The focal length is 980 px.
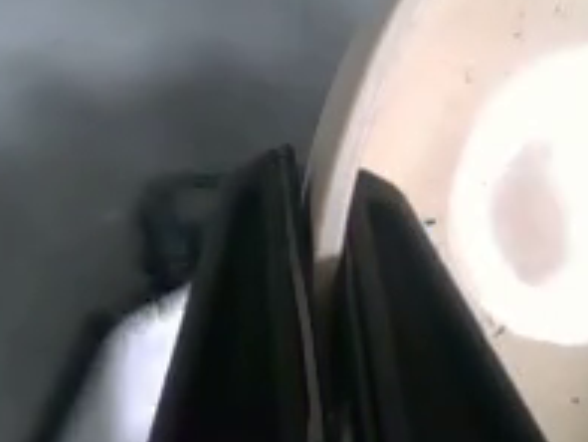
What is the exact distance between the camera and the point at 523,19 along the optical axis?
0.490 ft

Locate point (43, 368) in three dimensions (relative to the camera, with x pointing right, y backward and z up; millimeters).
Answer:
(-176, -676, -104)

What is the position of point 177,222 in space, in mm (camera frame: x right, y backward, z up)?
(-59, -498, -1)

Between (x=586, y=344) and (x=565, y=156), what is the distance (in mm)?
35

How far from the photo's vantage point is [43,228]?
66.8cm

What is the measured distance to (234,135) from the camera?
0.71 metres

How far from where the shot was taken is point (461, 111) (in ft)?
0.50

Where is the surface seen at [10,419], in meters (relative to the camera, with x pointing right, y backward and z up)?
(-0.200, -0.676, -0.140)

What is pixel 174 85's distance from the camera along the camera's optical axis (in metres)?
0.69

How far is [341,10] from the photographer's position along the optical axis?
2.402 feet

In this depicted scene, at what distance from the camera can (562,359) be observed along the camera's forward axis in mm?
175

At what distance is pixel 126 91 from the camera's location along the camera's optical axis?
68.1cm

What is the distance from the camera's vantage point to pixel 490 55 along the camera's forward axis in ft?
0.49
